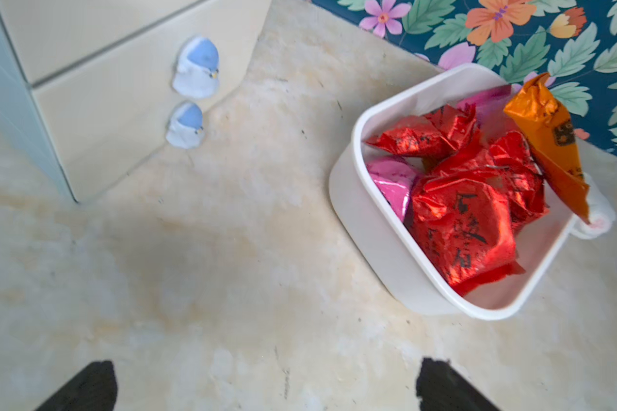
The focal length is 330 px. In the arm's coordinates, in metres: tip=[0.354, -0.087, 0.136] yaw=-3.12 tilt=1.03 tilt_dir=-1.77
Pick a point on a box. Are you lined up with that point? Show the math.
Box: at (357, 202)
Spot straight below the gripper: (206, 385)
Offset right in the image ≈ 0.092 m
Offset up in the image ≈ 0.109 m
Image right, in the arm's axes = (cos(yaw), sin(yaw)) = (cos(-3.12), sin(-3.12)) = (-1.000, -0.022)
Image up, in the arm's axes = (-sin(yaw), cos(yaw)) = (0.022, -1.000)
Move = offset right * image right + offset up * image up = 0.092 * (-1.000, -0.022) + 0.109 * (0.022, -1.000) = (-0.090, -0.111) m
Target = tip + move = (0.354, -0.087) + (-0.090, -0.111) = (0.264, -0.198) m
Length of the move = sqrt((-0.090)^2 + (-0.111)^2) = 0.143 m
Lined up (within 0.02 m)? 0.143 >= 0.02, so no
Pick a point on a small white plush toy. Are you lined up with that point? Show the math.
Small white plush toy: at (600, 212)
Spot straight below the gripper: (206, 385)
Offset right in the image ≈ 0.388 m
Offset up in the image ≈ 0.147 m
Image right, in the arm's axes = (cos(yaw), sin(yaw)) = (cos(-3.12), sin(-3.12)) = (-1.000, -0.022)
Image up, in the arm's axes = (-sin(yaw), cos(yaw)) = (0.022, -1.000)
Move = offset right * image right + offset up * image up = 0.388 * (-1.000, -0.022) + 0.147 * (0.022, -1.000) = (-0.385, -0.156) m
Target = tip + move = (0.354, -0.087) + (-0.385, -0.156) = (-0.031, -0.243) m
Length of the move = sqrt((-0.385)^2 + (-0.156)^2) = 0.415 m
Lined up (within 0.02 m)? 0.415 >= 0.02, so no
